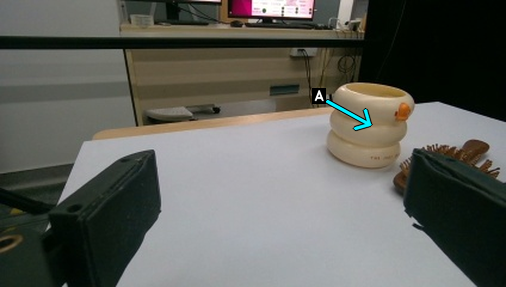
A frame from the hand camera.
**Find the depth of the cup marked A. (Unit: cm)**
approx. 35.2 cm

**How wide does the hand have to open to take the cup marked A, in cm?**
approx. 10.4 cm

